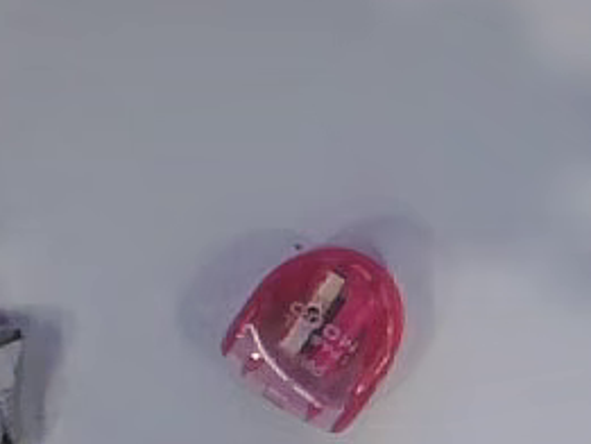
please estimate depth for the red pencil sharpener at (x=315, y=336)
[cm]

Approximately 25.7 centimeters.

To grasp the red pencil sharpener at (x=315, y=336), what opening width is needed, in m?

Approximately 0.036 meters.

